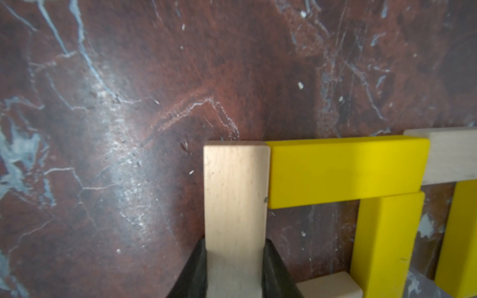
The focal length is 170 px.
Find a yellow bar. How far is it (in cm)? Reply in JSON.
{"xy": [390, 215], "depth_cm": 9.7}
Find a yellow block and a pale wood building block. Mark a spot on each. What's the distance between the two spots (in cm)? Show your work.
Yellow block: at (328, 170), depth ≈ 8.4 cm
Pale wood building block: at (236, 162), depth ≈ 7.5 cm
Offset in the image plane ≈ 4.7 cm
Depth offset = 8.4 − 7.5 = 0.9 cm
Total distance = √(offset in the image plane² + depth offset²) = √(4.7² + 0.9²) = 4.8 cm
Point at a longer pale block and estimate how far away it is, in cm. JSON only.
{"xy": [333, 286], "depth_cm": 11.0}
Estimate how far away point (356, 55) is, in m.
0.090
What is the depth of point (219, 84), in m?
0.081
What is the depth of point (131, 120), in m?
0.078
